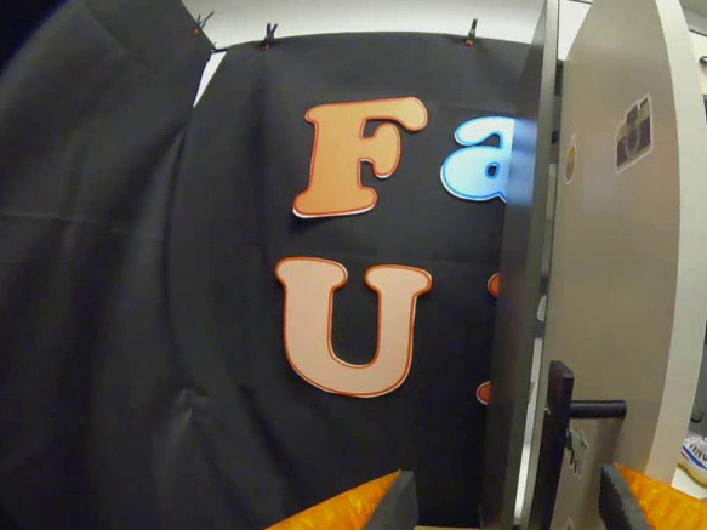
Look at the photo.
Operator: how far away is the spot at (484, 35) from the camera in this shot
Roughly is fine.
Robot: It's roughly 88 cm from the lens.
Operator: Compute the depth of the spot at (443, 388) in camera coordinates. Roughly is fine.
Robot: 74 cm or so.
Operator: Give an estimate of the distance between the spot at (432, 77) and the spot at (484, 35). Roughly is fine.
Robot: About 28 cm apart.
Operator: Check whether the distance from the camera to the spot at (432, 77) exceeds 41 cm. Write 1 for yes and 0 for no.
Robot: 1
